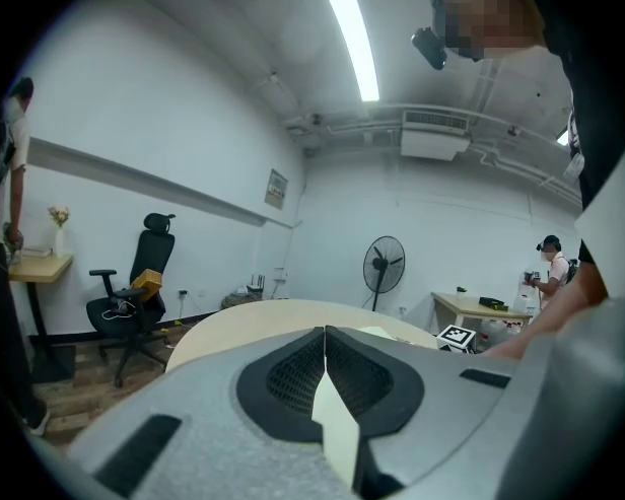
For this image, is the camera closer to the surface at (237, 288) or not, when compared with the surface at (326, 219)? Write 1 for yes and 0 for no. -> 1
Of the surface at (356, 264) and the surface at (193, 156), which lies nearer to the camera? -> the surface at (193, 156)
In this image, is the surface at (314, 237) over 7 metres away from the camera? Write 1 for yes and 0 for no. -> 0
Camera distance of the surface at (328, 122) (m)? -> 2.13 metres
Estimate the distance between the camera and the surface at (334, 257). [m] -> 2.67 metres
